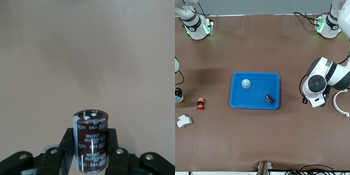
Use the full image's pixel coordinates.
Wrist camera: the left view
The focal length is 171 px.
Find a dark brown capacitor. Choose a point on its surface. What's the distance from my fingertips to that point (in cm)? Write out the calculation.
Where the fingertips would meet: at (91, 144), depth ≈ 16.4 cm
Dark brown capacitor: at (91, 142), depth ≈ 13.3 cm
Forward = object depth - fingertip depth = 13.3 - 16.4 = -3.1 cm
Right of the fingertips ≈ 0.2 cm
Down from the fingertips ≈ -1.3 cm
Distance = √(forward² + right² + down²) = √((-3.1)² + 0.2² + (-1.3)²) = 3.4 cm
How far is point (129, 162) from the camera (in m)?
0.110
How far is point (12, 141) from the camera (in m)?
0.312
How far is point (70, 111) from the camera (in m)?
0.278
